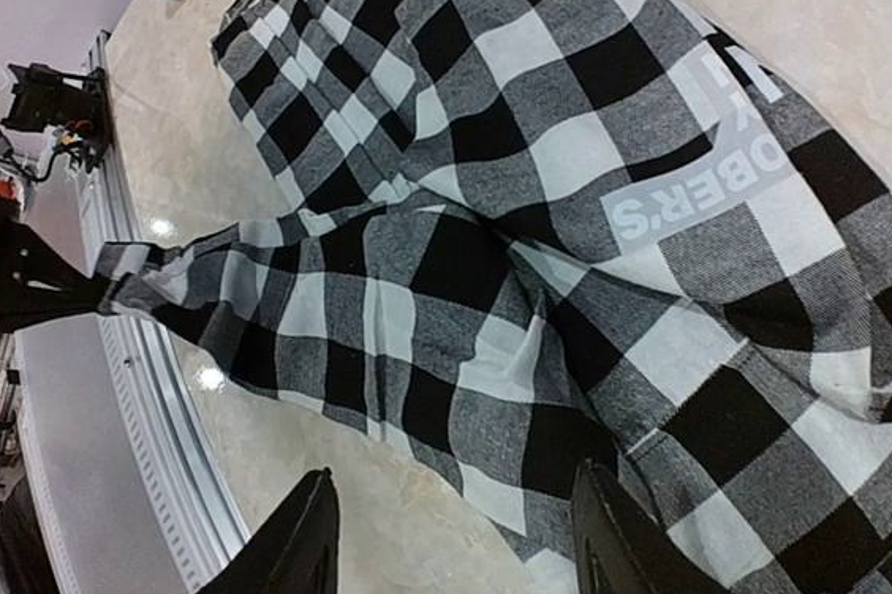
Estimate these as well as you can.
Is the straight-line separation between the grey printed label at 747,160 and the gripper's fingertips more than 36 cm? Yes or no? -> no
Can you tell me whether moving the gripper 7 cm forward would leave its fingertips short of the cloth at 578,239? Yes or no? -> yes
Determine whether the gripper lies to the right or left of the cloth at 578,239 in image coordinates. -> left
